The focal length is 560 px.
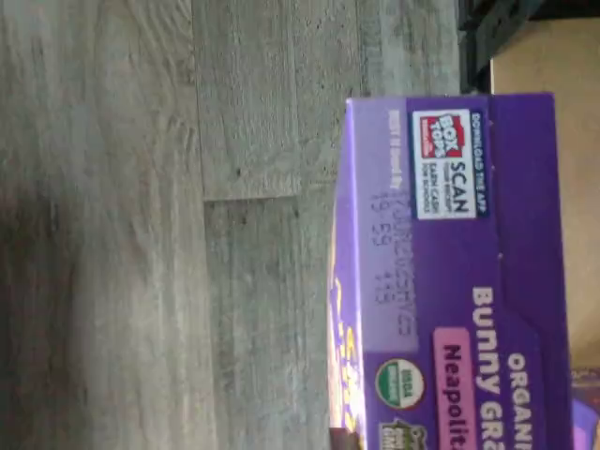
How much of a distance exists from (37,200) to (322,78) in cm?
26.7

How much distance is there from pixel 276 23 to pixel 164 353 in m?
0.30

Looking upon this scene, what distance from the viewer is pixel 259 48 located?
1.606 feet

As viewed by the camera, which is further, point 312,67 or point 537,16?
point 312,67

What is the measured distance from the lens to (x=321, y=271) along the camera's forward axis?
19.10 inches

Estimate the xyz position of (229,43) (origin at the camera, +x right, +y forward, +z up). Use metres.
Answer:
(-0.068, 0.490, 0.165)

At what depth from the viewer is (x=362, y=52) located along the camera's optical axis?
48.8cm

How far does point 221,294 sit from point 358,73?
0.735 ft

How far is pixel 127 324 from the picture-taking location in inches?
19.18

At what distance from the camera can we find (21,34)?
0.49 meters

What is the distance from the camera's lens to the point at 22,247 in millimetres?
490

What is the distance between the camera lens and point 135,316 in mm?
487

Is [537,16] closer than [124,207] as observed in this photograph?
Yes

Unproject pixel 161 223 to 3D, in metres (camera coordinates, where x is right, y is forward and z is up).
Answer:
(-0.127, 0.489, 0.010)

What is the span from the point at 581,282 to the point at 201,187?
1.018ft

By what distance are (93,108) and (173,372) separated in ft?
0.78

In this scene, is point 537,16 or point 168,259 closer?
point 537,16

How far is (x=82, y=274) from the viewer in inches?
19.24

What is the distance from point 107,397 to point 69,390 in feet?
0.11

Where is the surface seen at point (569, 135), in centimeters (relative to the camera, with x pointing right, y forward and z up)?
(19.0, 41.3, 7.2)

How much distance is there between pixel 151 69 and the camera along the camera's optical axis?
492 millimetres
